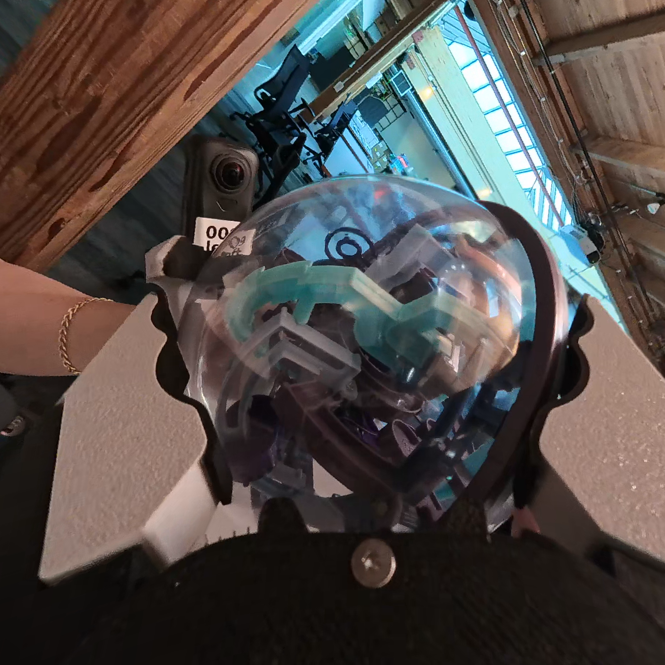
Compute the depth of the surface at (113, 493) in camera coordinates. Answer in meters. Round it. About 0.07 meters
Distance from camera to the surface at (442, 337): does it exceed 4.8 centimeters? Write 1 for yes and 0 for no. 1
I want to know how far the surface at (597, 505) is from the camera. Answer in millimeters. About 58 millimeters
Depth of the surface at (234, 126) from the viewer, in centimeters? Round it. About 392 centimeters
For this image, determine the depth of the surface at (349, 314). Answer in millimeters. About 109 millimeters
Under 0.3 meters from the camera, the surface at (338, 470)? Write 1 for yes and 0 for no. 1
